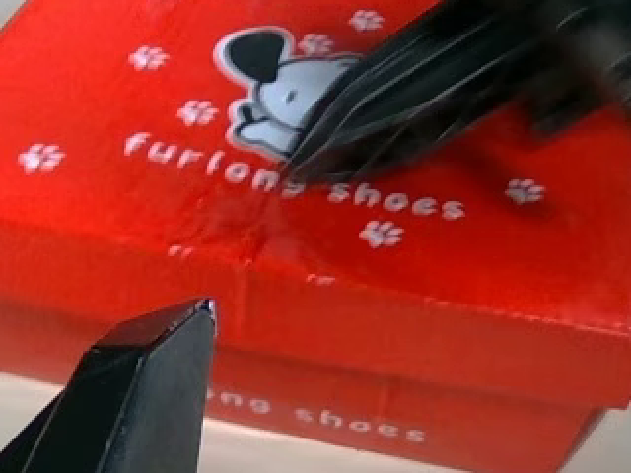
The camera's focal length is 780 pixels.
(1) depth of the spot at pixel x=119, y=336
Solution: Approximately 3.4 in.
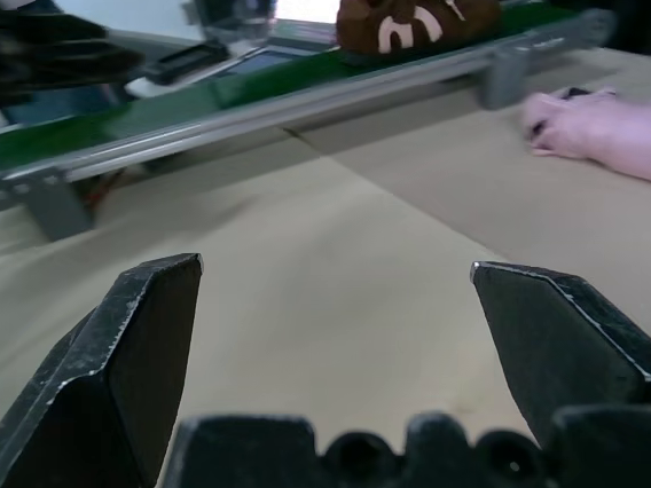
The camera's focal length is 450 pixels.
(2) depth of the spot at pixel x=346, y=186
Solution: Approximately 16.6 in.
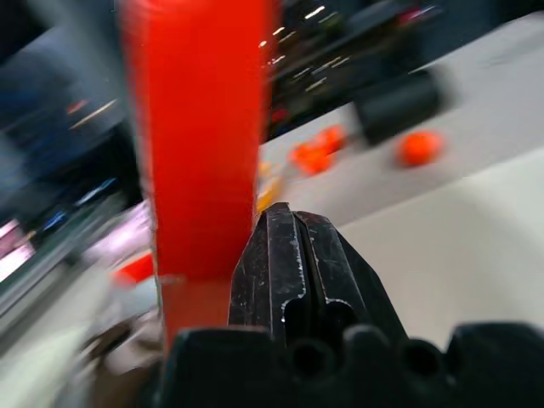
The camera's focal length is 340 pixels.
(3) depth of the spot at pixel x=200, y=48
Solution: Approximately 3.6 in.
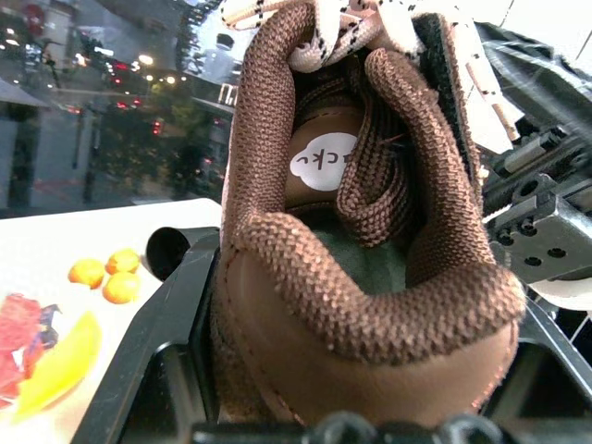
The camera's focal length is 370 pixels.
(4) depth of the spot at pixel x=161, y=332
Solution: Approximately 2.4 in.
